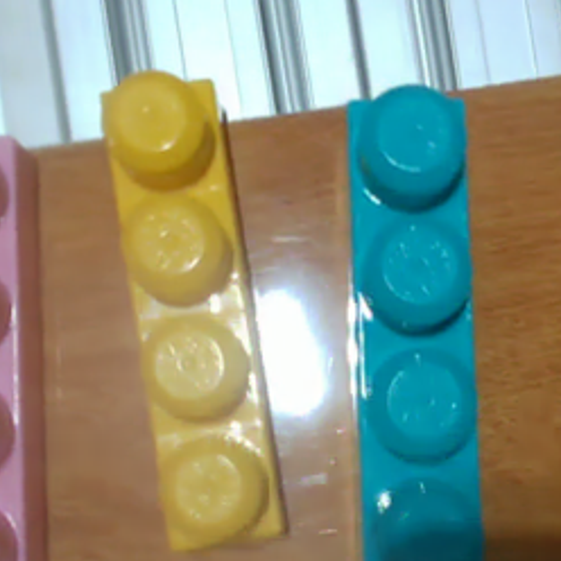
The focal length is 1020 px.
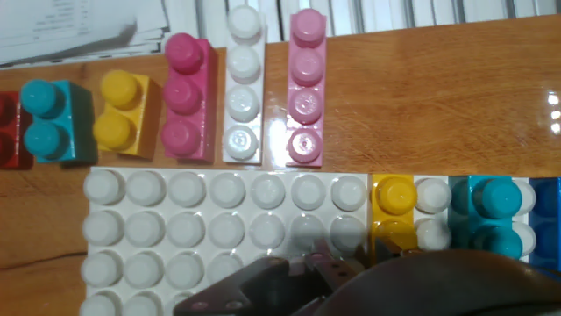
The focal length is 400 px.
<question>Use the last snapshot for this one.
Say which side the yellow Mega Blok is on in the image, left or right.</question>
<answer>left</answer>
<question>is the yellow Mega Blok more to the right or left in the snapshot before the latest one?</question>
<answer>left</answer>
